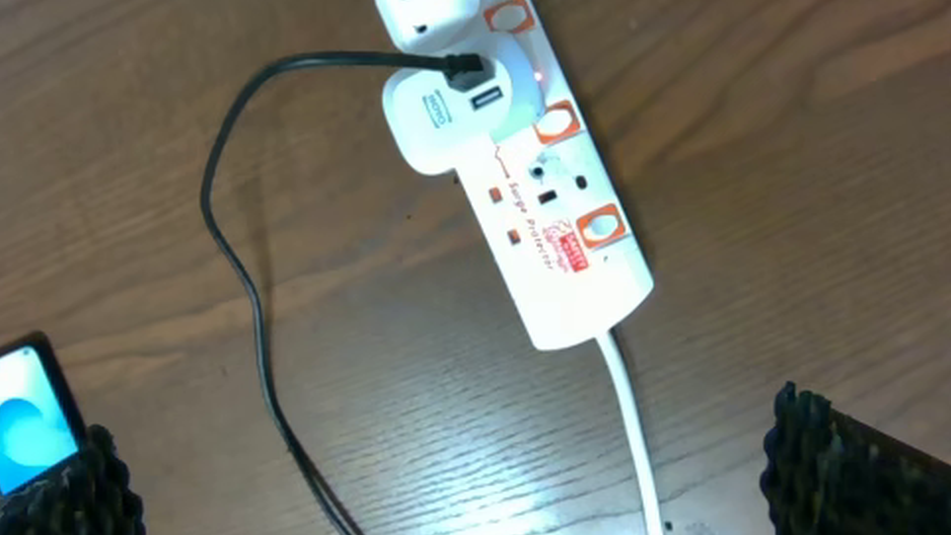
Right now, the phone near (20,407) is 41.0 cm from the gripper tips.
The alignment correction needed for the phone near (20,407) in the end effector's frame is 26.1 cm to the left and 19.2 cm down.
